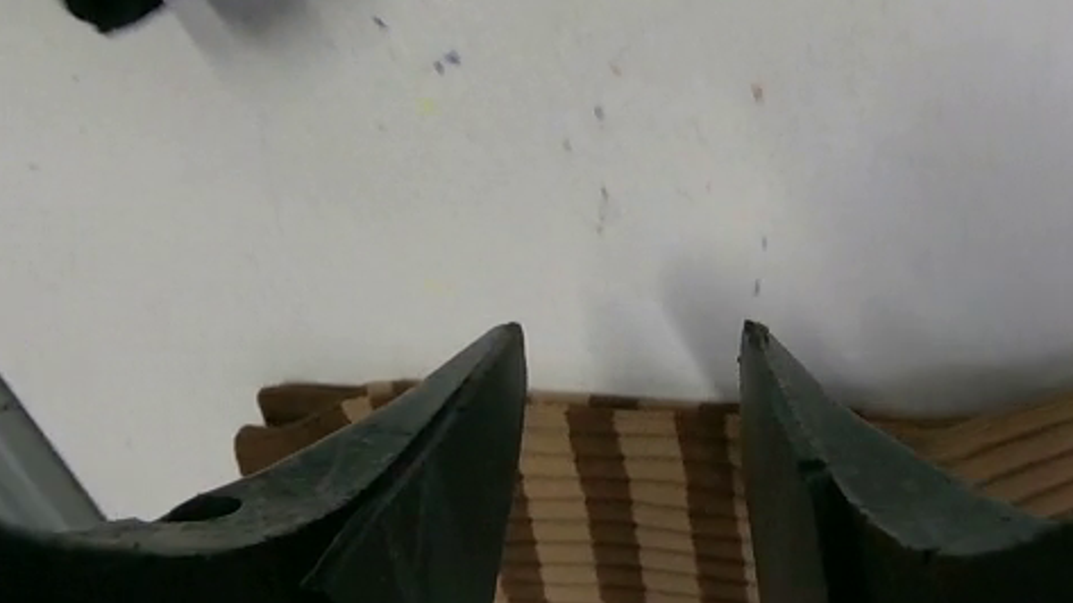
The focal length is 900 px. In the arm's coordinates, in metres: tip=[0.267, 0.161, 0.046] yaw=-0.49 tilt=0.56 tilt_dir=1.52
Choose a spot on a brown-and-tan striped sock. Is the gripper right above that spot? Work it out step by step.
Brown-and-tan striped sock: at (629, 561)
Spot straight below the gripper: (683, 265)
Offset right in the image ≈ -0.010 m
Offset up in the image ≈ -0.072 m
Image right, in the arm's axes = (cos(yaw), sin(yaw)) = (cos(-0.49), sin(-0.49)) = (0.882, -0.471)
Image up, in the arm's axes = (-sin(yaw), cos(yaw)) = (0.471, 0.882)
Move = offset right × image right + offset up × image up = -0.010 × (0.882, -0.471) + (-0.072) × (0.471, 0.882) = (-0.043, -0.059) m
Target = tip + move = (0.267, 0.161) + (-0.043, -0.059) = (0.224, 0.102) m
Length of the move = √((-0.043)² + (-0.059)²) = 0.073 m
Lined up (within 0.02 m)? 0.073 ≥ 0.02, so no
